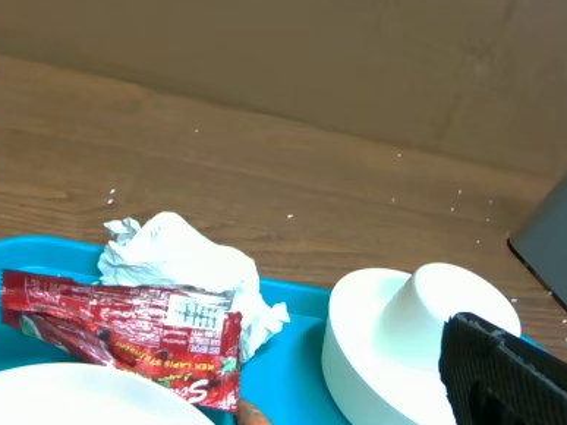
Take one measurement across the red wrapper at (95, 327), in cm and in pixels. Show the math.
Physical size ~ 12.8 cm
Opposite edges: (1, 309), (237, 354)
Size in pixels = sqrt((237 - 1)**2 + (354 - 309)**2) = 240 px
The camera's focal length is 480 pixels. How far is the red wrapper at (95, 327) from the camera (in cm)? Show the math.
Distance from the camera = focal length * physical size / size in pixels = 480 * 12.8 / 240 = 25.6 cm
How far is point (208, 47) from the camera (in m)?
0.589
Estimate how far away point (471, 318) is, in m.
0.089
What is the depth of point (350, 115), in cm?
63.1
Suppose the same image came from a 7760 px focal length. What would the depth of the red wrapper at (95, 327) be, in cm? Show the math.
Distance from the camera = focal length * physical size / size in pixels = 7760 * 12.8 / 240 = 413.9 cm
